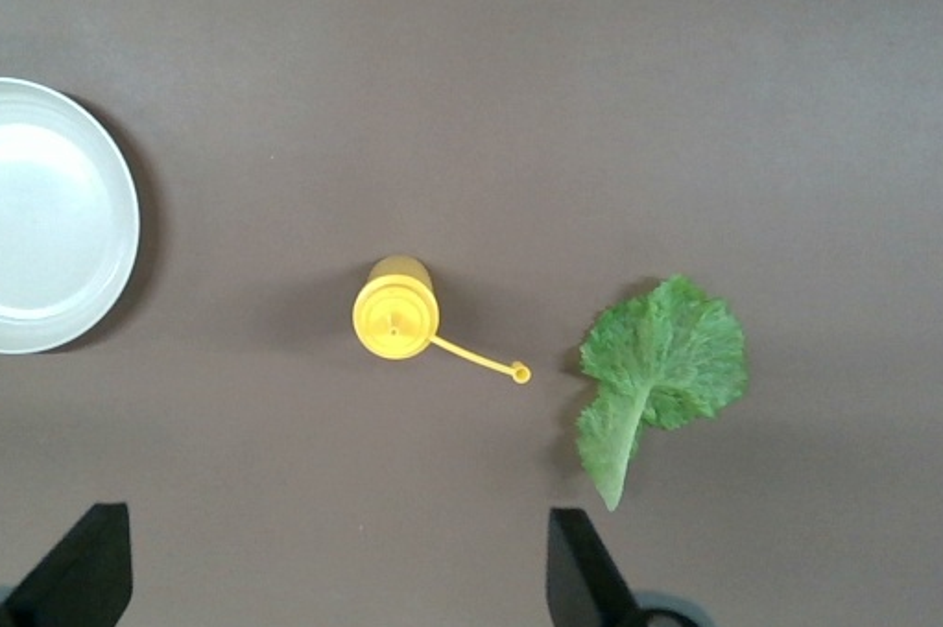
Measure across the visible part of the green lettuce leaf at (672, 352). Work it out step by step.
True size ≈ 14.5 cm
Edge pixels: (578, 438), (726, 305)
Size in pixels = √((726 − 578)² + (438 − 305)²) = 199 px
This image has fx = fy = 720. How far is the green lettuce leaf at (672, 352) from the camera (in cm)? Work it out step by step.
Depth = focal length × true size / size in pixels = 720 × 14.5 / 199 = 52.5 cm
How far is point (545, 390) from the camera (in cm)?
53.9
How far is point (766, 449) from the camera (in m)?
0.540
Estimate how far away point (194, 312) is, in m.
0.539
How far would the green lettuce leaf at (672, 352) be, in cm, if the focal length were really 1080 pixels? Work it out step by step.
Depth = focal length × true size / size in pixels = 1080 × 14.5 / 199 = 78.7 cm
